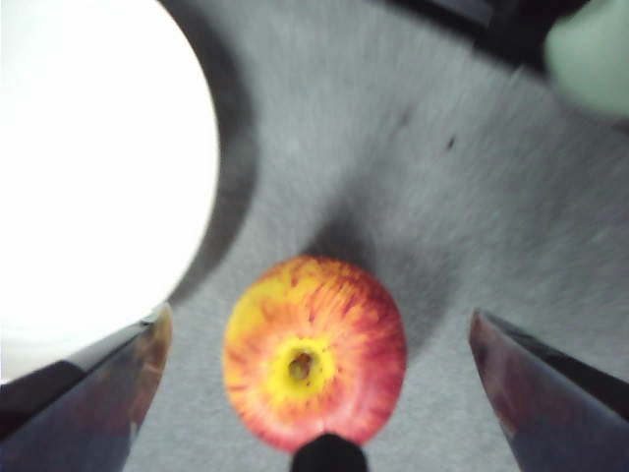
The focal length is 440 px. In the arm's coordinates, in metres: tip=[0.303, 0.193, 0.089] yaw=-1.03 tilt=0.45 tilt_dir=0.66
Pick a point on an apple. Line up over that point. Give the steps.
Apple: at (314, 349)
Going straight down, the gripper lands at: (324, 315)
Offset right in the picture: about -0.004 m
Offset up in the picture: about -0.012 m
Picture right, in the arm's axes = (cos(yaw), sin(yaw)) = (cos(-1.03), sin(-1.03)) = (0.515, -0.857)
Picture up, in the arm's axes = (-sin(yaw), cos(yaw)) = (0.857, 0.515)
Move = offset right * picture right + offset up * picture up = -0.004 * (0.515, -0.857) + (-0.012) * (0.857, 0.515) = (-0.012, -0.003) m
Target = tip + move = (0.303, 0.193) + (-0.012, -0.003) = (0.291, 0.190) m
Length of the move = sqrt((-0.012)^2 + (-0.003)^2) = 0.012 m
Already lined up (within 0.02 m)? 0.012 < 0.02, so yes
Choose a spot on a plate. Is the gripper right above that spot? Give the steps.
Plate: at (88, 177)
Going straight down, the gripper lands at: (324, 315)
Offset right in the picture: about -0.120 m
Offset up in the picture: about 0.059 m
Picture right, in the arm's axes = (cos(yaw), sin(yaw)) = (cos(-1.03), sin(-1.03)) = (0.515, -0.857)
Picture up, in the arm's axes = (-sin(yaw), cos(yaw)) = (0.857, 0.515)
Move = offset right * picture right + offset up * picture up = -0.120 * (0.515, -0.857) + 0.059 * (0.857, 0.515) = (-0.011, 0.133) m
Target = tip + move = (0.303, 0.193) + (-0.011, 0.133) = (0.292, 0.326) m
Length of the move = sqrt((-0.011)^2 + 0.133^2) = 0.133 m
Lined up (within 0.02 m)? 0.133 >= 0.02, so no
